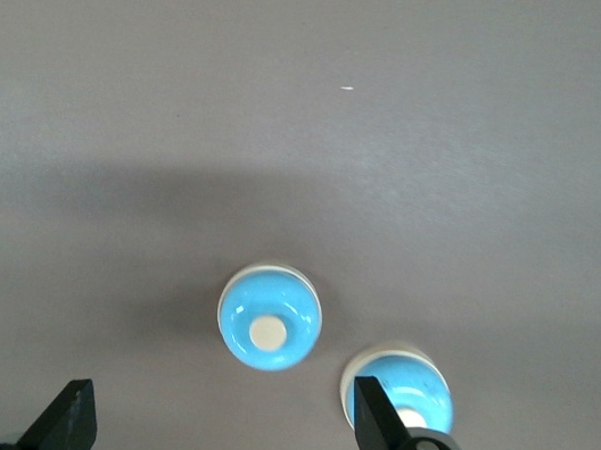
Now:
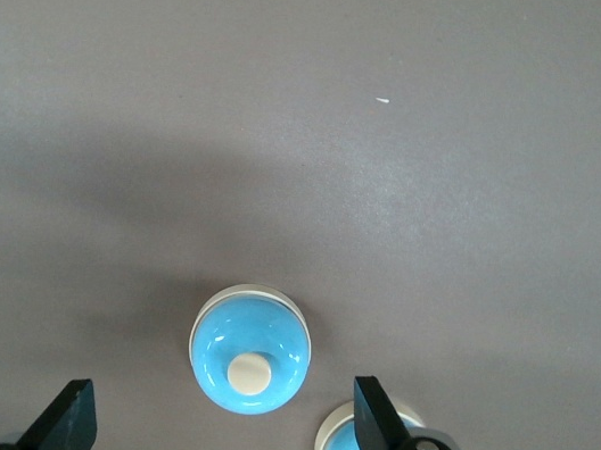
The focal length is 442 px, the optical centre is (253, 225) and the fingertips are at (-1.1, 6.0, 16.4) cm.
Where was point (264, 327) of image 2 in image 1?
[276, 294]
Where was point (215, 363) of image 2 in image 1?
[239, 329]
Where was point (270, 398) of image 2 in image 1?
[290, 351]
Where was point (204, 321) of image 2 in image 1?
[226, 297]
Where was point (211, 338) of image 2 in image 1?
[233, 310]
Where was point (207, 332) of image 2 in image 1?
[230, 306]
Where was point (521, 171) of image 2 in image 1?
[479, 127]
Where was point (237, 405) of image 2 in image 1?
[262, 360]
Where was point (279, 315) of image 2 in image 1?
[289, 283]
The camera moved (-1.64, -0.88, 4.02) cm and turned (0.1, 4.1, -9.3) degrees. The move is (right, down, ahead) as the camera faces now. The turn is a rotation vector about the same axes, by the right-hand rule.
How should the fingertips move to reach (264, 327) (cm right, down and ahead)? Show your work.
Match in image 1: (276, 294)
Lens distortion: small
With the camera's turn undone = (276, 294) rotated by (-0.1, -4.1, 9.3) degrees = (233, 295)
Disparity in y = 295 − 327 = -32 px
Pixels from centre = 295 − 225 = 70 px
Depth = (focal length × move down − pixels from centre × move ahead) / disparity = (442 × (-0.88) − 70 × 4.02) / (-32) = (-388.96 − 281.4) / (-32) = -670.36 / (-32) = 20.9 cm
Right of the camera = (x − centre x) × depth / focal length = (264 − 253) × 20.9 / 442 = 0.5 cm
Down from the camera = (y − centre y) × depth / focal length = (327 − 225) × 20.9 / 442 = 4.8 cm
From the fingertips = (right, down, depth) − fingertips = (0.5, 4.8, 20.9) − (-1.1, 6.0, 16.4) = (1.6, -1.2, 4.5) cm
Between the fingers? no
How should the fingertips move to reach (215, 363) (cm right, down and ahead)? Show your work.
Match in image 1: (239, 329)
Lens distortion: small
With the camera's turn undone = (239, 329) rotated by (-0.1, -4.1, 9.3) degrees = (190, 324)
Disparity in y = 324 − 363 = -39 px
Pixels from centre = 324 − 225 = 99 px
Depth = (focal length × move down − pixels from centre × move ahead) / disparity = (442 × (-0.88) − 99 × 4.02) / (-39) = (-388.96 − 397.98) / (-39) = -786.94 / (-39) = 20.2 cm
Right of the camera = (x − centre x) × depth / focal length = (215 − 253) × 20.2 / 442 = -1.7 cm
Down from the camera = (y − centre y) × depth / focal length = (363 − 225) × 20.2 / 442 = 6.3 cm
From the fingertips = (right, down, depth) − fingertips = (-1.7, 6.3, 20.2) − (-1.1, 6.0, 16.4) = (-0.6, 0.3, 3.8) cm
Between the fingers? no
